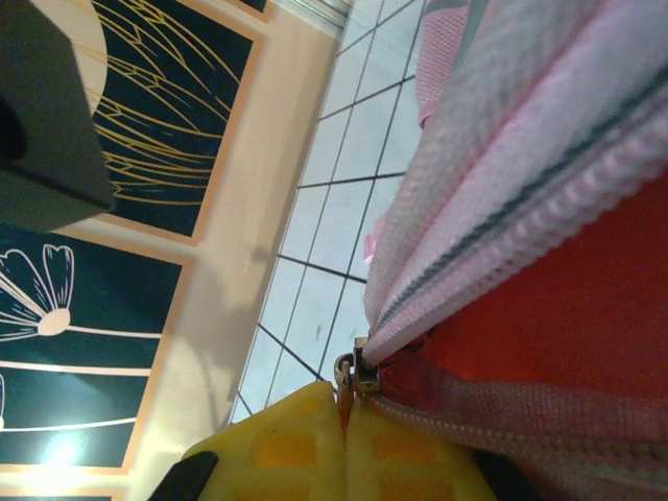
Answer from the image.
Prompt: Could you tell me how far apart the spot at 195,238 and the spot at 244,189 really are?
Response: 104 mm

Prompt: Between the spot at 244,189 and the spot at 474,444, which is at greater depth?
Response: the spot at 244,189

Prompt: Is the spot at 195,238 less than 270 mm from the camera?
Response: no

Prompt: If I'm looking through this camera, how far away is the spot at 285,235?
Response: 580 mm

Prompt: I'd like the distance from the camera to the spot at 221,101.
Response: 601 mm

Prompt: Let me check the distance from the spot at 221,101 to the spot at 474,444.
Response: 622 mm

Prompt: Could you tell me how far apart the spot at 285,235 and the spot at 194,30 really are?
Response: 315 mm

